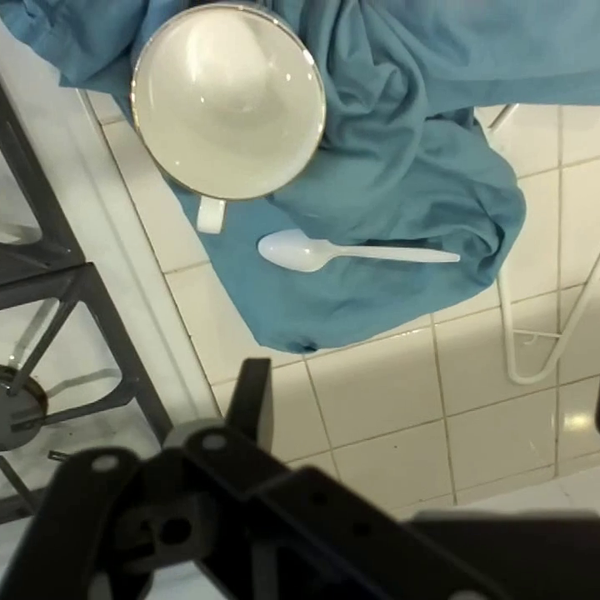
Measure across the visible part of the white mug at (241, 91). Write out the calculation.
Actual size ~ 9.0 cm
Edges: (151, 156), (304, 47)
Size in the image = sqrt((304 - 151)**2 + (156 - 47)**2) = 188 px
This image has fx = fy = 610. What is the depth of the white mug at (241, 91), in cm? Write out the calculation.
Depth = focal length * actual size / size in the image = 610 * 9.0 / 188 = 29.2 cm
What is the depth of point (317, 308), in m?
0.430
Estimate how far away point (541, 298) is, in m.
0.516
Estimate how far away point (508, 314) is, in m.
0.516
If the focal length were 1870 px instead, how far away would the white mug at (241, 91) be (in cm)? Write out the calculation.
Depth = focal length * actual size / size in the image = 1870 * 9.0 / 188 = 89.5 cm
